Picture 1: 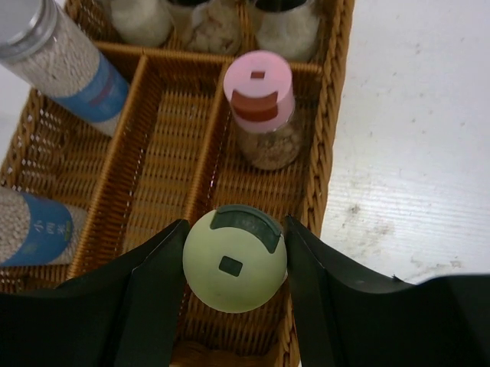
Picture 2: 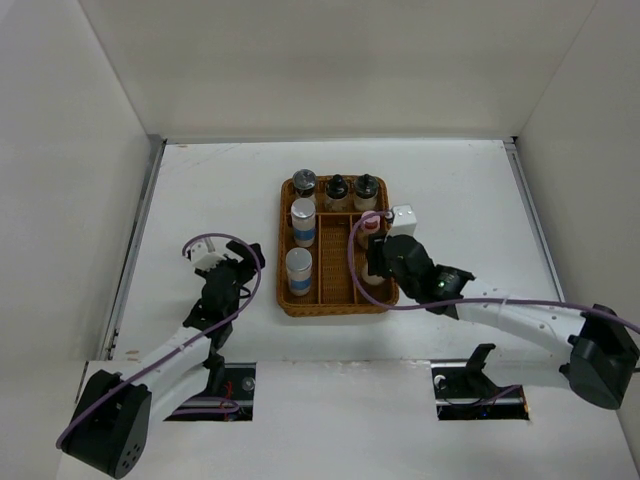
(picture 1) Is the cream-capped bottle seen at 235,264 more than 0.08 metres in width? No
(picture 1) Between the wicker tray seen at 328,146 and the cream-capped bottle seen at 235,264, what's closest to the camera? The cream-capped bottle
